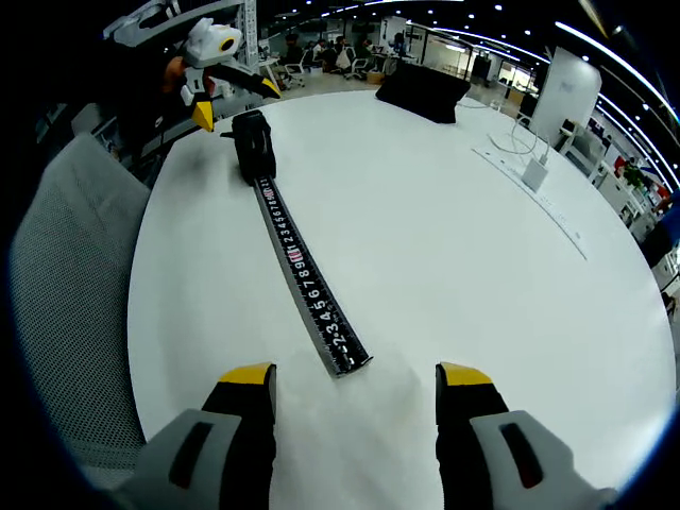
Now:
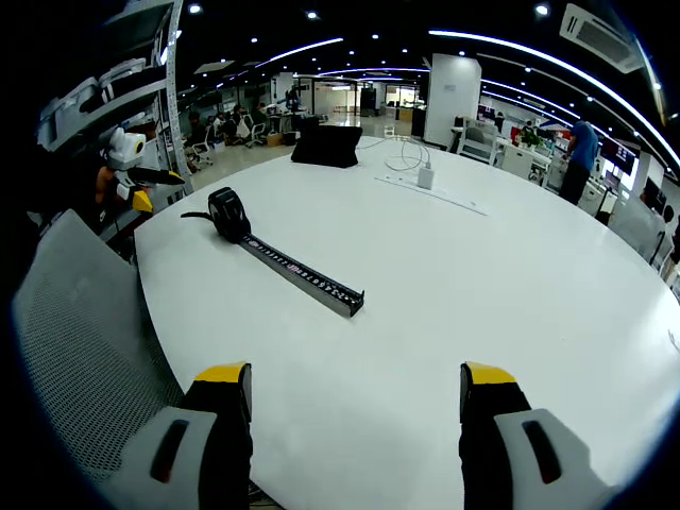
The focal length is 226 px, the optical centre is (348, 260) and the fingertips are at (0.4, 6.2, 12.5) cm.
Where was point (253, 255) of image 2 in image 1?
[264, 208]
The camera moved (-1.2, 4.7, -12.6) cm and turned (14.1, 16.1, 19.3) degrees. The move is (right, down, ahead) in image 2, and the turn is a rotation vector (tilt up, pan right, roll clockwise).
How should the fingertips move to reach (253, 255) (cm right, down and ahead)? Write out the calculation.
In image 1: (264, 208)
Lens distortion: small
With the camera's turn undone = (264, 208) rotated by (-14.1, -16.1, -19.3) degrees = (178, 307)
Parallax in x = 178 - 253 = -75 px
Pixels from centre = 178 - 348 = -170 px
Depth = (focal length × move right - pixels from centre × move ahead) / parallax = (226 × (-1.2) - (-170) × (-12.6)) / (-75) = (-271.2 - 2142) / (-75) = -2413.2 / (-75) = 32.2 cm
Right of the camera ≈ -14.4 cm
Down from the camera ≈ -0.8 cm
Offset = (right, down, depth) - fingertips = (-14.4, -0.8, 32.2) - (0.4, 6.2, 12.5) = (-14.8, -7.0, 19.7) cm
Would closing now pinch that exact spot? no
